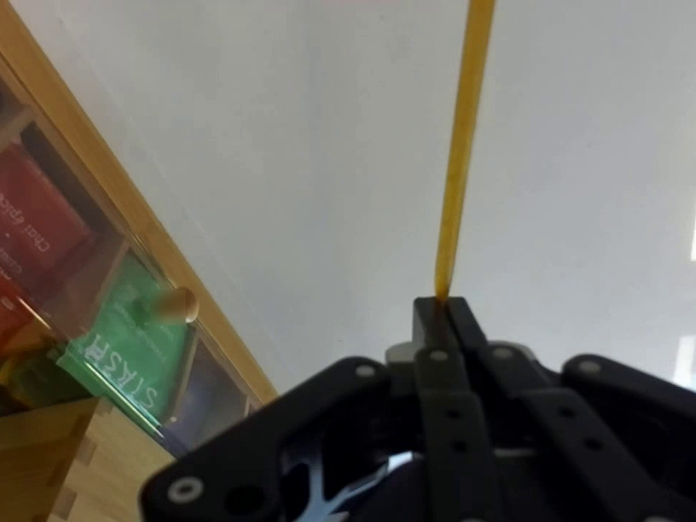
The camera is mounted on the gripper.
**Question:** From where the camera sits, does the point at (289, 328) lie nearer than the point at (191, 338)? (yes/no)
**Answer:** No

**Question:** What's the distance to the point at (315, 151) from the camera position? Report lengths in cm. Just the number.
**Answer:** 25.1

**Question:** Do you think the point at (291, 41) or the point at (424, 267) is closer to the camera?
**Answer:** point at (291, 41)

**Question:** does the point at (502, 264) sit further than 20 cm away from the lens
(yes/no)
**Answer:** Yes

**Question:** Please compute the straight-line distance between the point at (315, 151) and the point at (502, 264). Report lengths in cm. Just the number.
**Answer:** 12.3

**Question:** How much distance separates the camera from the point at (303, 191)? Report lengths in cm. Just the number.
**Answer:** 26.5

